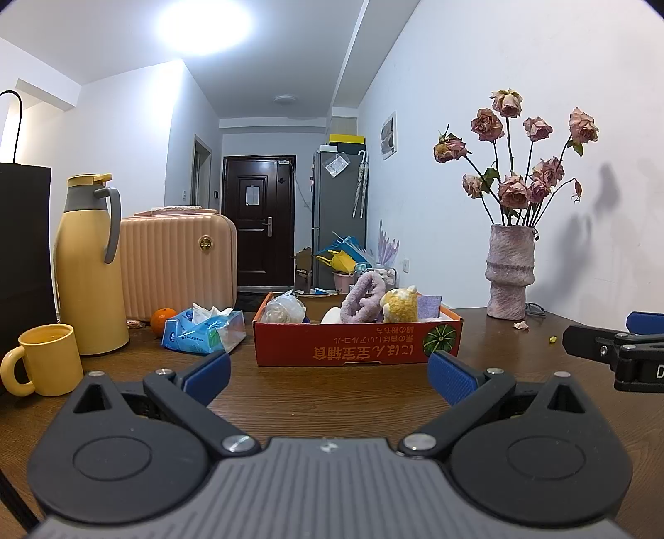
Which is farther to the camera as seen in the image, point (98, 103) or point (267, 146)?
point (267, 146)

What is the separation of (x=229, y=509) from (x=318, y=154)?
3.320 m

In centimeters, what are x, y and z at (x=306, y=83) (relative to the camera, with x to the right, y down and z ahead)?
(-28.6, -229.9, 315.9)

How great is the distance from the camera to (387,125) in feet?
7.677

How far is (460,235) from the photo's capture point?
4.459ft

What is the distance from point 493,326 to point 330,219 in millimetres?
2665

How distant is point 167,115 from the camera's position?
7.779ft

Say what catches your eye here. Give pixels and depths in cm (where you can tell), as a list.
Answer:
- lilac cloth [429, 306]: 55.4 cm
- yellow thermos [89, 265]: 39.3 cm
- fluffy purple ring [365, 298]
- blue tissue pack [203, 331]: 48.1 cm
- yellow plush toy [401, 306]: 44.8 cm
- pink case [178, 265]: 58.3 cm

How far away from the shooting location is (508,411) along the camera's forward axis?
8.1 cm

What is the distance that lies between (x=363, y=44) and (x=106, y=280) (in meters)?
2.690

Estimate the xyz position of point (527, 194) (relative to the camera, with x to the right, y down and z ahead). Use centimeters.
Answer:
(40.2, -16.9, 52.7)

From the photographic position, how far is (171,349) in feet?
1.573

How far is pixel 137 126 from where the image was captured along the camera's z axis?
7.662 feet

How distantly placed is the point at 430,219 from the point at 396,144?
866 millimetres

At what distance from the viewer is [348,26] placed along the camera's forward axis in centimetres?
198.3

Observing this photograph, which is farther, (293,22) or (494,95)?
(293,22)

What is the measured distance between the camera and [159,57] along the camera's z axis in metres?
2.137
